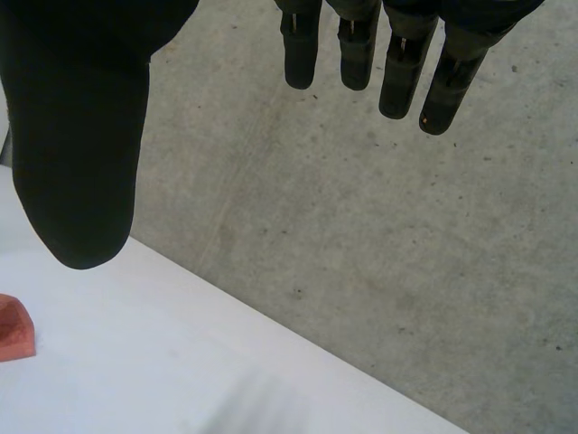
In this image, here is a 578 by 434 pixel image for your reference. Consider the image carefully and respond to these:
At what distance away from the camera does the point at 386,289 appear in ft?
2.157

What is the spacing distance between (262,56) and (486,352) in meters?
0.683

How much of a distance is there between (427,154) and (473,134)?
8.1 cm

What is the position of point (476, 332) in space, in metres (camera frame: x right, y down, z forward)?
(0.337, 0.209, 0.623)

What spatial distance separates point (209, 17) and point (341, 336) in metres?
0.686

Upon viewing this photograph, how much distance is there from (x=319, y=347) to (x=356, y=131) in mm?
415

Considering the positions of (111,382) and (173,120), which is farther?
(173,120)

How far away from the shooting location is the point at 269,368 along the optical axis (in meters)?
0.546

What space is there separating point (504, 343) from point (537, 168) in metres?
0.304

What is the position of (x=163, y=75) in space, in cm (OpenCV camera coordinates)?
(-25.9, -29.2, 74.7)

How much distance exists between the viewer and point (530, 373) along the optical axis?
0.605 metres

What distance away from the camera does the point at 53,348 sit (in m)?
0.395

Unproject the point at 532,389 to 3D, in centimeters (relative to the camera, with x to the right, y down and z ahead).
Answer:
(42.4, 30.1, 60.6)

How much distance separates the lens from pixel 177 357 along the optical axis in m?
0.473

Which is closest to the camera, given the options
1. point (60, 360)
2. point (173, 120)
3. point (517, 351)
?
point (60, 360)

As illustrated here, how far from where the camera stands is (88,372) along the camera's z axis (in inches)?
15.25

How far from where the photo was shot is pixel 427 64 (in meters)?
0.620

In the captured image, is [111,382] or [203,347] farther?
[203,347]

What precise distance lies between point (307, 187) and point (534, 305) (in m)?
0.441

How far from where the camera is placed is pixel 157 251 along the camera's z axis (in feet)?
2.522

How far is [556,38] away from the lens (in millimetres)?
571

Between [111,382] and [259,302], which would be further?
[259,302]

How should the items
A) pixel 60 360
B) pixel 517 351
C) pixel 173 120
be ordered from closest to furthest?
pixel 60 360, pixel 517 351, pixel 173 120
